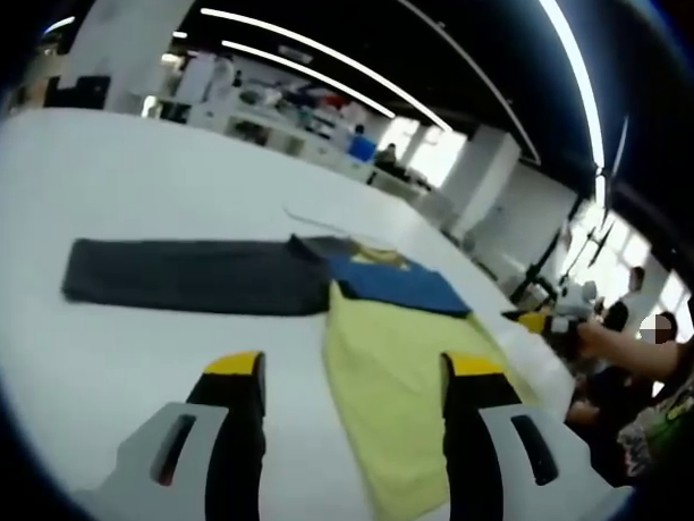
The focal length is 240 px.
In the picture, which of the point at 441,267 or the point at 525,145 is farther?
the point at 525,145

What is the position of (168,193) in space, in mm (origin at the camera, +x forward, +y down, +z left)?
(301, -105, 291)

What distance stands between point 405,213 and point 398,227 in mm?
281

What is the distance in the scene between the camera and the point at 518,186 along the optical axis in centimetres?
386.2

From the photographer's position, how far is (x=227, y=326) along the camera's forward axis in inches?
7.55

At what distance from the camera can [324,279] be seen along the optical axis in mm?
317

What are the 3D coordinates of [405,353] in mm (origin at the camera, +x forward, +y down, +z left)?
(268, 111, -69)

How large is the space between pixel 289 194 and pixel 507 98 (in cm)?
369.7

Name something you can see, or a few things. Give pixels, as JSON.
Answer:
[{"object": "big white counter", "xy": [115, 191]}]

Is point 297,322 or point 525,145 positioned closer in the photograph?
point 297,322

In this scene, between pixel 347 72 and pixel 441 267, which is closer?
pixel 441 267

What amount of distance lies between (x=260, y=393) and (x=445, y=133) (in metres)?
6.415

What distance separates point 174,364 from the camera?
0.134 metres

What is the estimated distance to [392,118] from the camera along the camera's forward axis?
6146mm

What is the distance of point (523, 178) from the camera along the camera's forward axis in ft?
12.380

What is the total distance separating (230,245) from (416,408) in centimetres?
28.8

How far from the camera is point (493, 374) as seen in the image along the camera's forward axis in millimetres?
78

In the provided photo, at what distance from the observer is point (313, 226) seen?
0.452 m
